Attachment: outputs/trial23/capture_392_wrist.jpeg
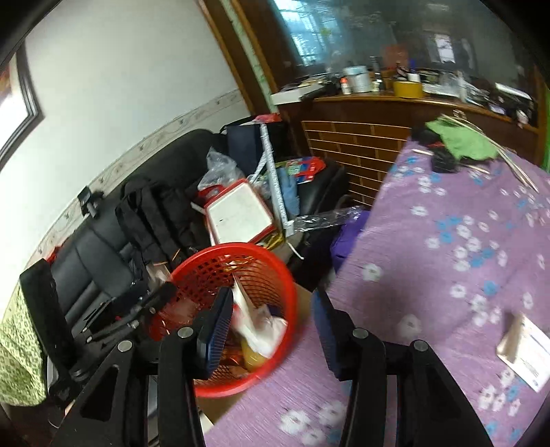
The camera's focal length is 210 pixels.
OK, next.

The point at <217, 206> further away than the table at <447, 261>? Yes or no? yes
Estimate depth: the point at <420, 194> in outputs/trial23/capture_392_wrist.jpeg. Its depth is about 28.0 cm.
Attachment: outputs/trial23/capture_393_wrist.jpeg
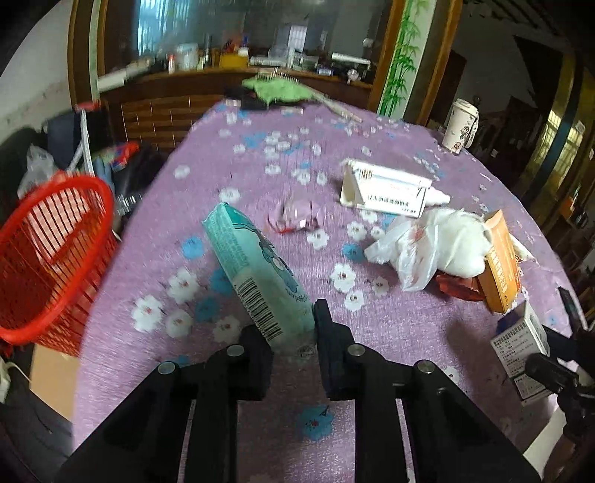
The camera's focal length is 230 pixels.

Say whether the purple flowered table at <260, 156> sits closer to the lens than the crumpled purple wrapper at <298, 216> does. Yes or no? no
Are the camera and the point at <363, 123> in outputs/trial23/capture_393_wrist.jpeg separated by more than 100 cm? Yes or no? no
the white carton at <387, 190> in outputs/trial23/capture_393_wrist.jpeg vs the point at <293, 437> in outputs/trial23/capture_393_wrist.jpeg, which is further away The white carton at <387, 190> in outputs/trial23/capture_393_wrist.jpeg.
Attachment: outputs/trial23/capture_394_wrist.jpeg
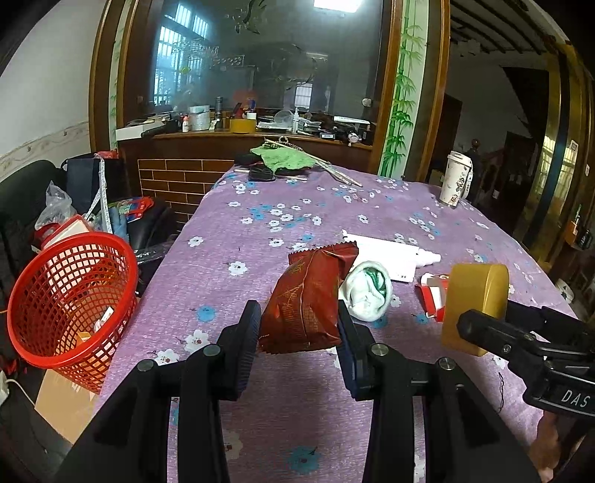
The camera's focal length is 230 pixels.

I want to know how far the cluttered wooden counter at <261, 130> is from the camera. I'd say 82.8 cm.
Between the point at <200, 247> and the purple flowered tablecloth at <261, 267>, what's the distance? That's roughly 9.2 cm.
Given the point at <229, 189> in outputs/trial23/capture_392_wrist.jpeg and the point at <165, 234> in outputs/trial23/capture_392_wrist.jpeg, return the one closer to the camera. The point at <165, 234> in outputs/trial23/capture_392_wrist.jpeg is closest.
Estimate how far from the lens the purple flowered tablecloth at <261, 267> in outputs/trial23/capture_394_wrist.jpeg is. Somewhere near 28.3 cm.
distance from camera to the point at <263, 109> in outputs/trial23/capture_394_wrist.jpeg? Looks like 88.5 cm.
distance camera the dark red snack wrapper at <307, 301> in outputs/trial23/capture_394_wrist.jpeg It's roughly 9.8 cm from the lens.
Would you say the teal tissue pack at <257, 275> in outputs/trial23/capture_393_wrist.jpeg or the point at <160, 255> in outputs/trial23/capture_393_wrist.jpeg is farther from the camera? That's the point at <160, 255> in outputs/trial23/capture_393_wrist.jpeg.
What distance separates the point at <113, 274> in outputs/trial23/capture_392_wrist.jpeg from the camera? The depth is 79.1 cm.
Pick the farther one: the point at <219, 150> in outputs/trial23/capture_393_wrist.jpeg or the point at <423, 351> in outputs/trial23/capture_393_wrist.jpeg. That would be the point at <219, 150> in outputs/trial23/capture_393_wrist.jpeg.
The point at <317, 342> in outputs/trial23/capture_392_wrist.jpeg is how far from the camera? That's 19.7 cm.
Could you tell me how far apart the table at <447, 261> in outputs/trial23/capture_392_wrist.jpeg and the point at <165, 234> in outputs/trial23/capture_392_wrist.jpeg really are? The distance is about 77.1 cm.
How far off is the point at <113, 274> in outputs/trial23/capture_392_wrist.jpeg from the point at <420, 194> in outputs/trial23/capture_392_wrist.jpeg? I'd say 114.8 cm.
